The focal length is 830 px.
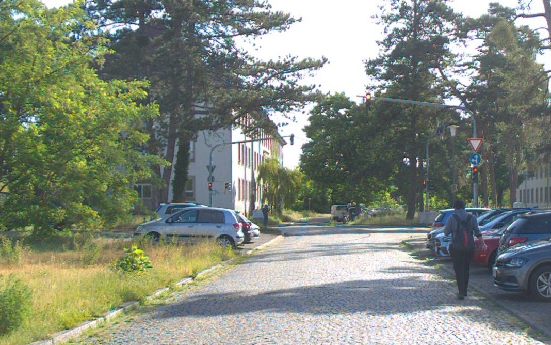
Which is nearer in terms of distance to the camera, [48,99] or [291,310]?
[291,310]

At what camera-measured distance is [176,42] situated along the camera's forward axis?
150 feet

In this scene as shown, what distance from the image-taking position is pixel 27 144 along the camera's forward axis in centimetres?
2560

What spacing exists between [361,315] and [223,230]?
1768 centimetres

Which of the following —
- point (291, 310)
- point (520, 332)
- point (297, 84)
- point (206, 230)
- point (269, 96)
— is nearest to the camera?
point (520, 332)

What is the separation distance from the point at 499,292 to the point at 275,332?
670 cm

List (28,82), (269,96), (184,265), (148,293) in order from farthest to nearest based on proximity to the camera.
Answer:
(269,96), (28,82), (184,265), (148,293)

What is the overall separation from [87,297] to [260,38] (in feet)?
135

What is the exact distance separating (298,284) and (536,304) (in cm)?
510

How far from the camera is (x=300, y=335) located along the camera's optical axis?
987cm

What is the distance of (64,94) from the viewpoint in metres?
27.7

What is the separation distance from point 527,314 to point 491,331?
201cm

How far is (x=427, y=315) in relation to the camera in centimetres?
1178

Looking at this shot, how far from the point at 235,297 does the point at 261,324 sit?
3800mm

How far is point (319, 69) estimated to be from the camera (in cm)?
5112

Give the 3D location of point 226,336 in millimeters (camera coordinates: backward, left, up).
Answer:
(-10151, 592, -1895)

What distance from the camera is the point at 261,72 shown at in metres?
51.6

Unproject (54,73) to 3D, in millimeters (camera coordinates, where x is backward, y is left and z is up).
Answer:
(-28867, 7330, 3132)

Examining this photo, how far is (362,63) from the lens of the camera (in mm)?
74735

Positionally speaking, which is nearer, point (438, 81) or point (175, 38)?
point (175, 38)

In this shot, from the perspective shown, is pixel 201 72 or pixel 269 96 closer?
pixel 269 96

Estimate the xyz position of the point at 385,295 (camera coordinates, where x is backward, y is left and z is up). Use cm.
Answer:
(-1447, -193, -206)

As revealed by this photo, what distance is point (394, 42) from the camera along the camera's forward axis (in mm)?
72724
